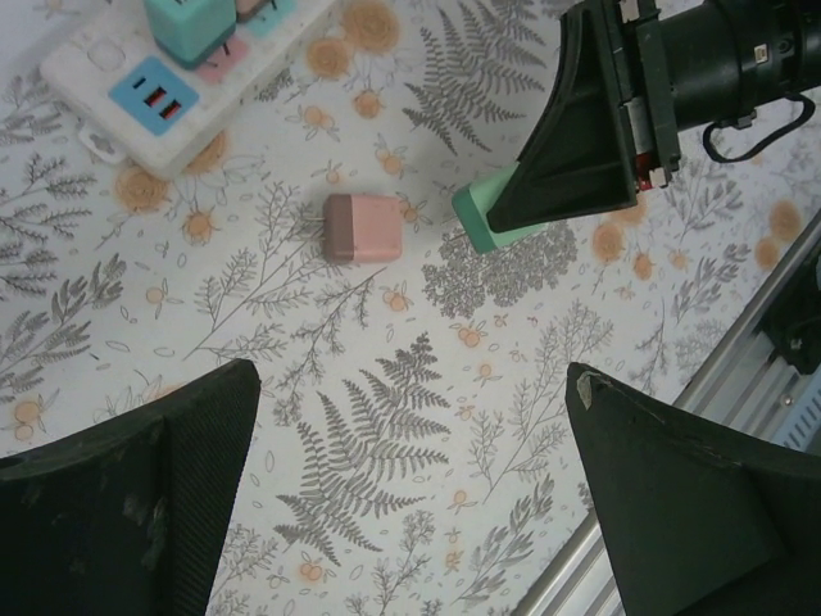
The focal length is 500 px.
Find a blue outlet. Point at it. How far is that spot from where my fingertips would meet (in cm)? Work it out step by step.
Where the fingertips would meet: pixel (409, 372), depth ≈ 14.9 cm
Blue outlet: pixel (155, 96), depth ≈ 27.4 cm
Forward = object depth − fingertip depth = 27.4 − 14.9 = 12.5 cm
Right of the fingertips ≈ -13.9 cm
Down from the fingertips ≈ -13.5 cm
Straight-line distance = √(forward² + right² + down²) = √(12.5² + (-13.9)² + (-13.5)²) = 23.1 cm
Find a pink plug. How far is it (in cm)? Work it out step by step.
Location: (363, 223)
Edge pixels: (325, 228), (402, 228)
Apparent size = 402 − 325 = 77 px
Actual size ≈ 4.8 cm
Distance = focal length × actual size ÷ apparent size = 500 × 4.8 ÷ 77 = 31.2 cm
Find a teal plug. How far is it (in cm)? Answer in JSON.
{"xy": [475, 199], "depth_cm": 29.3}
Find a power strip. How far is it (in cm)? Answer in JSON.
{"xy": [100, 71], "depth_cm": 26.6}
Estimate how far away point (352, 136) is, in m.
0.339
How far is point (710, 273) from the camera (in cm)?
43.0
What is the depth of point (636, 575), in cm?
10.2
